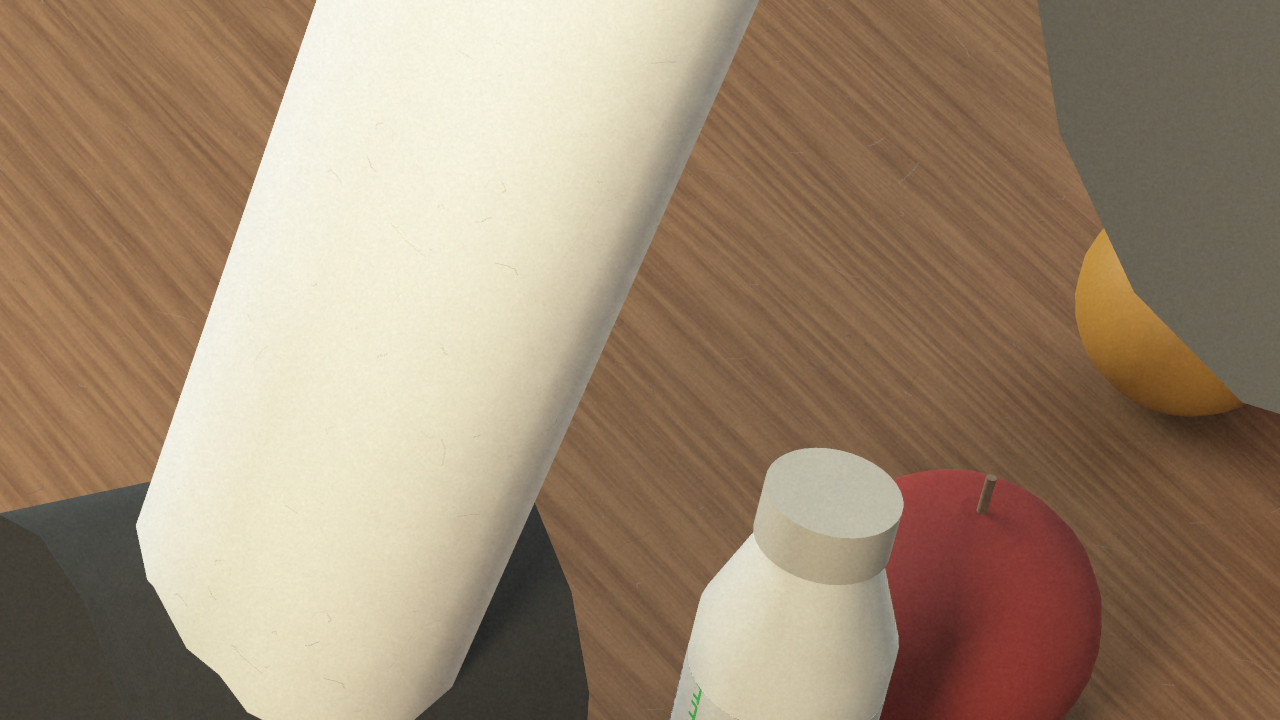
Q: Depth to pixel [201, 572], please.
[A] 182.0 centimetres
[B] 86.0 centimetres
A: [B] 86.0 centimetres
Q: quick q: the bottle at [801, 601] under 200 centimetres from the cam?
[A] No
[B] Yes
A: [B] Yes
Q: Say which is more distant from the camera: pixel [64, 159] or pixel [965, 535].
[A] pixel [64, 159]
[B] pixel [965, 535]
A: [A] pixel [64, 159]
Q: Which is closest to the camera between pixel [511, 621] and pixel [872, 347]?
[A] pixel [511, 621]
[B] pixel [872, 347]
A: [A] pixel [511, 621]
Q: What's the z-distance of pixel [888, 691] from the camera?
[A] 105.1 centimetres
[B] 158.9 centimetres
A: [A] 105.1 centimetres
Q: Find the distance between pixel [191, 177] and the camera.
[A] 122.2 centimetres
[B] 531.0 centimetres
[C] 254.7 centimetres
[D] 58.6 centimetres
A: [A] 122.2 centimetres
